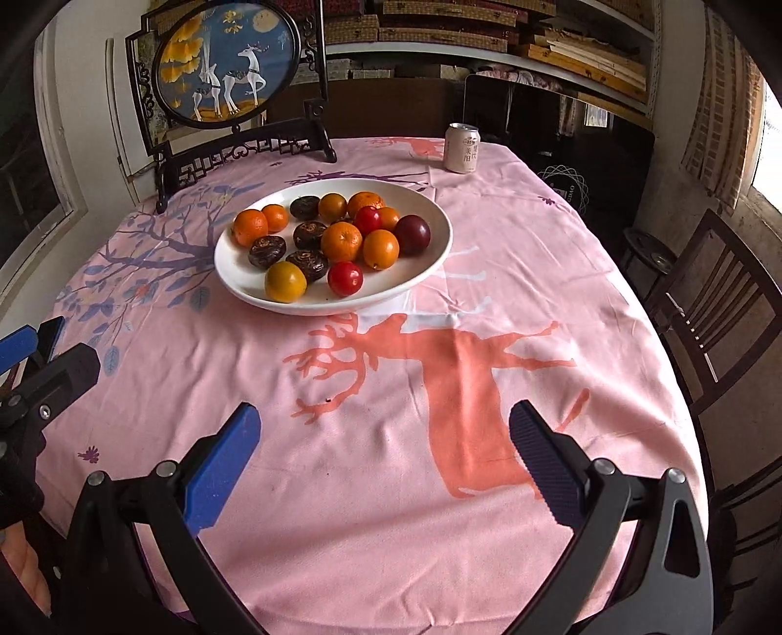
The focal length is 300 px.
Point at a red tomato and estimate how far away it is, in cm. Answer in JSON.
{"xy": [346, 279], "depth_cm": 25.1}
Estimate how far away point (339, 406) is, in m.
0.204
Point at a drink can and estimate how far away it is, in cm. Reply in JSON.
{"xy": [460, 157], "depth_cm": 47.4}
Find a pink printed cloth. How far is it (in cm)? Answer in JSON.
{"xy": [384, 505], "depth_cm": 15.7}
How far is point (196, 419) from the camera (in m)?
0.189
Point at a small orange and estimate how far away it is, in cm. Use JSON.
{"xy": [340, 241], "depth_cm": 27.1}
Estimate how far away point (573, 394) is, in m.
0.194
